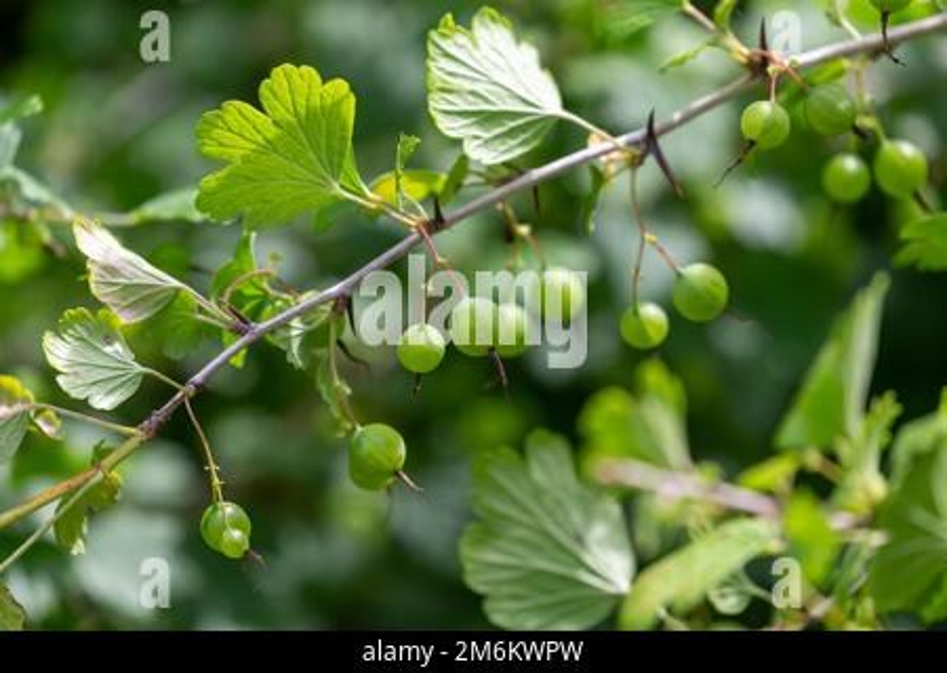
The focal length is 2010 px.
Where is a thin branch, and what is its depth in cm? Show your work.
Location: (701, 491)
Edges: (596, 467), (859, 524)
Size in pixels = √((859 - 596)² + (524 - 467)²) = 269 px
True size ≈ 5.6 cm
Depth = focal length × true size / size in pixels = 2010 × 5.6 / 269 = 41.8 cm
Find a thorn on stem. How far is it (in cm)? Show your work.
Location: (661, 156)
Edges: (649, 114), (678, 196)
Size in pixels = √((678 - 649)² + (196 - 114)²) = 87 px
True size ≈ 1.4 cm
Depth = focal length × true size / size in pixels = 2010 × 1.4 / 87 = 32.3 cm
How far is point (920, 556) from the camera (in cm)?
31.7
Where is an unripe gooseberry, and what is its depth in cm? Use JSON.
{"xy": [375, 455], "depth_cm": 30.5}
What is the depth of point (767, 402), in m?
0.518
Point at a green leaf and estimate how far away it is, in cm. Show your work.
Location: (543, 541)
Edges: (508, 449), (577, 627)
Size in pixels = √((577 - 508)² + (627 - 449)²) = 191 px
True size ≈ 3.6 cm
Depth = focal length × true size / size in pixels = 2010 × 3.6 / 191 = 37.9 cm
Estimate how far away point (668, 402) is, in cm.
42.8
